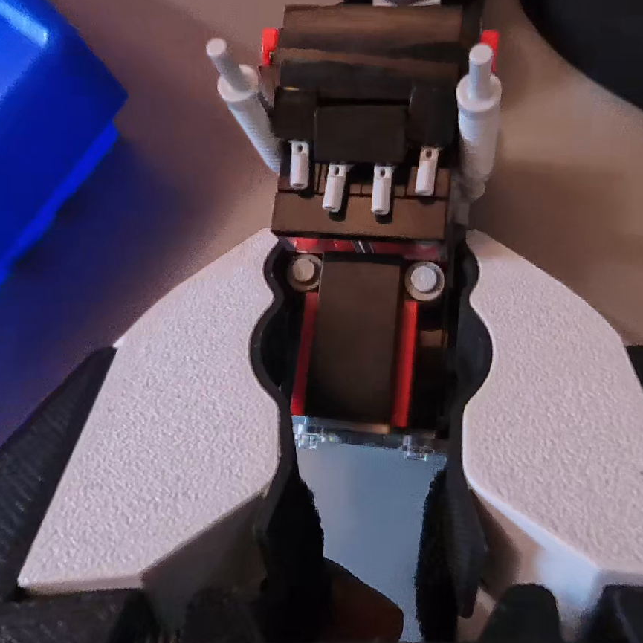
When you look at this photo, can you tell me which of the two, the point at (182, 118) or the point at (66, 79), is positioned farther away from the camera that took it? The point at (182, 118)
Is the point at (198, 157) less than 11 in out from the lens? Yes
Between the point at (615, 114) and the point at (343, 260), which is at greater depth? The point at (615, 114)
